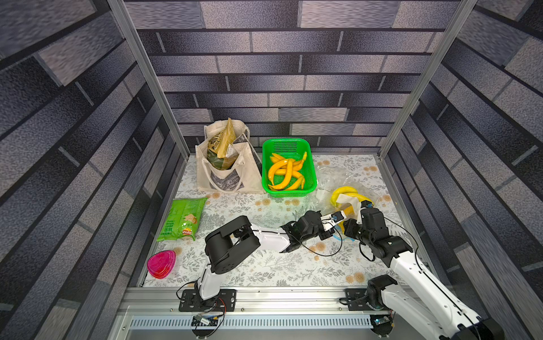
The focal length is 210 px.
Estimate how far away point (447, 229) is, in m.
0.796
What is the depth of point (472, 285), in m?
0.704
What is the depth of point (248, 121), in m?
1.110
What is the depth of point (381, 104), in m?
1.027
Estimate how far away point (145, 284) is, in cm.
79.9
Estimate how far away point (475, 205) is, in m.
0.688
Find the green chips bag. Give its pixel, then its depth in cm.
(183, 217), 90.4 cm
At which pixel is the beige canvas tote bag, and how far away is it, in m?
(243, 175), 0.920 m
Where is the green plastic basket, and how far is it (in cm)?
(292, 148), 121.5 cm
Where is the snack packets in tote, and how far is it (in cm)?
(219, 142), 95.2 cm
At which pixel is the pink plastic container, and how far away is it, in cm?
(160, 264), 74.0 cm
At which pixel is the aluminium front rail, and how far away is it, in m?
(319, 317), 0.727 m
